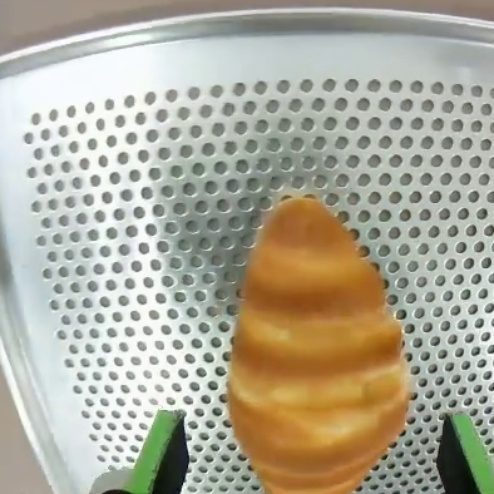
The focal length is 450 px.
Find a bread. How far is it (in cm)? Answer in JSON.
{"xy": [319, 390], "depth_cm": 14.4}
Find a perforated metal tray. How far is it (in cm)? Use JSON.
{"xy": [485, 153], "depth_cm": 16.3}
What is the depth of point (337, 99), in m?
0.15
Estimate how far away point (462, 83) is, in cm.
15.2
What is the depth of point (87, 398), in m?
0.19
